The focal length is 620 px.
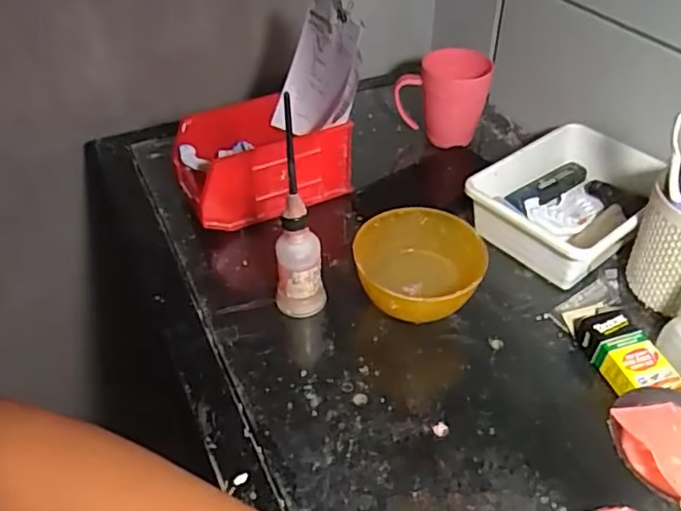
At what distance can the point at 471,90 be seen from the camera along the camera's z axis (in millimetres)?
672

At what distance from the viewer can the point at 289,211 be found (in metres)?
0.481

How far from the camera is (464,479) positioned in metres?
0.435

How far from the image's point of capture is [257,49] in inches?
35.87

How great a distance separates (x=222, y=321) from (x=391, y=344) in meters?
0.147

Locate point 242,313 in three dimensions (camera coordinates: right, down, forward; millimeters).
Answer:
(-86, 50, 548)

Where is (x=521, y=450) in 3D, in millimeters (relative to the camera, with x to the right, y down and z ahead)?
(131, 141, 447)

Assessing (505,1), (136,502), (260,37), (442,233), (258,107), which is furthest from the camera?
(260,37)

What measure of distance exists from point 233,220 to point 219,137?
89 millimetres

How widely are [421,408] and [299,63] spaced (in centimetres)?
37.3

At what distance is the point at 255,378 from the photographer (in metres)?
0.497

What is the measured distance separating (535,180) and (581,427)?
281 millimetres

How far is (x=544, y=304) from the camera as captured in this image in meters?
0.545

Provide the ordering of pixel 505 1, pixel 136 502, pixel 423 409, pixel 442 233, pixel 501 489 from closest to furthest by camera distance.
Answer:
1. pixel 136 502
2. pixel 501 489
3. pixel 423 409
4. pixel 442 233
5. pixel 505 1

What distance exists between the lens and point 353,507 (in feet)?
1.379

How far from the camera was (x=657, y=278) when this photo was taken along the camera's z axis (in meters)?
0.516

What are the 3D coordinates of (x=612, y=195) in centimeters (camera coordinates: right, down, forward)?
(28.5, -6.3, 63.7)

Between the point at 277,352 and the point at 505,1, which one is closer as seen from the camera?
the point at 277,352

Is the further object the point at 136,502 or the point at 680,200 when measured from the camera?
the point at 680,200

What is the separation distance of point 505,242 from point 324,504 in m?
0.289

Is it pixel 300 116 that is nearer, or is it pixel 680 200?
pixel 680 200

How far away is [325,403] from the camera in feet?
1.564

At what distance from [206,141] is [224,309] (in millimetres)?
189
